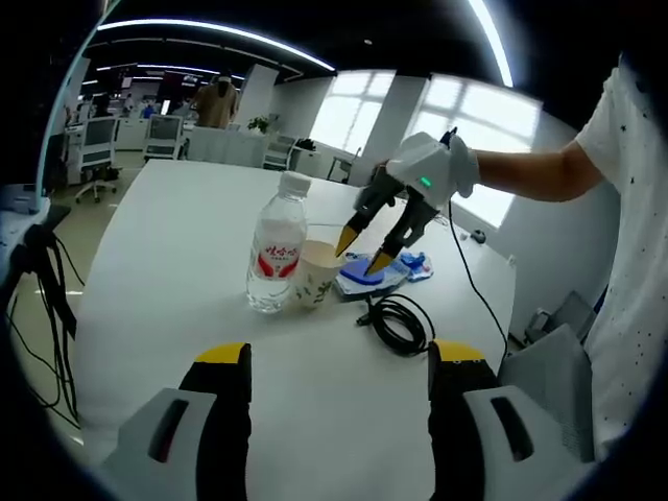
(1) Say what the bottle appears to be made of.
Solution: Clear plastic
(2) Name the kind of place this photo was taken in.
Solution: An office
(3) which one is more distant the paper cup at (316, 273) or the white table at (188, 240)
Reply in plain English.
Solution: The white table.
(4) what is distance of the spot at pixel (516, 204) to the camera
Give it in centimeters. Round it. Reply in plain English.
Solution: Around 184 centimetres.
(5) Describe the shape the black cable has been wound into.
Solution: A round coil
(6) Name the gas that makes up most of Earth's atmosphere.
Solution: Nitrogen
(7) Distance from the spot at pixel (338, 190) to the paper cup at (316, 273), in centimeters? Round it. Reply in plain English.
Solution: It's about 93 centimetres.
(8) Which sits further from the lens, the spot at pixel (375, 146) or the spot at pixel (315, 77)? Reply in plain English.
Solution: The spot at pixel (315, 77), by depth.
